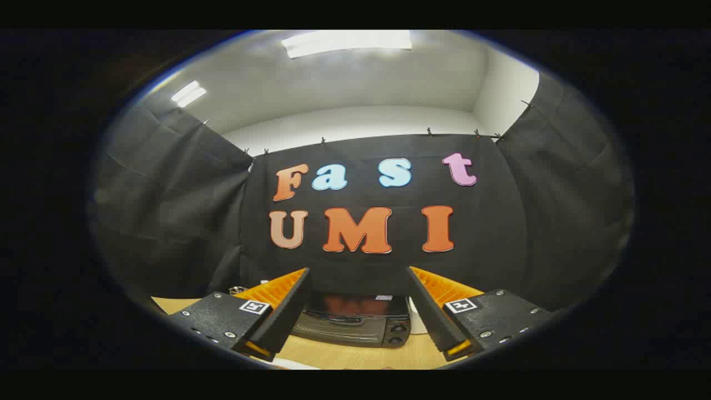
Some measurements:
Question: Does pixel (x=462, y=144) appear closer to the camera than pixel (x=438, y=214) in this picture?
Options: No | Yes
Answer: No

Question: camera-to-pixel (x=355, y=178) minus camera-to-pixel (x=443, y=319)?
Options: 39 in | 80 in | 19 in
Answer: 39 in

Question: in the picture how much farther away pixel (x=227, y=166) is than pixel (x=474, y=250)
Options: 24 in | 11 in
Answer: 11 in

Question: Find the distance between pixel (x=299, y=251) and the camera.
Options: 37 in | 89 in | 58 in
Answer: 37 in

